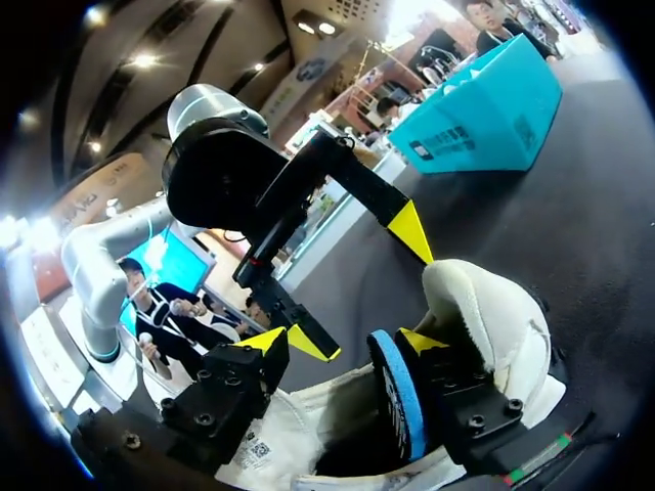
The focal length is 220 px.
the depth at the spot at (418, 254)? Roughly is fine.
11 centimeters
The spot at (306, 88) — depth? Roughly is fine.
500 centimeters
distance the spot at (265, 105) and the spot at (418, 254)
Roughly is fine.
719 centimeters
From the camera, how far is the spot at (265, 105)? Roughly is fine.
520 centimeters
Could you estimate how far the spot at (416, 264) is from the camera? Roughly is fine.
30 centimeters
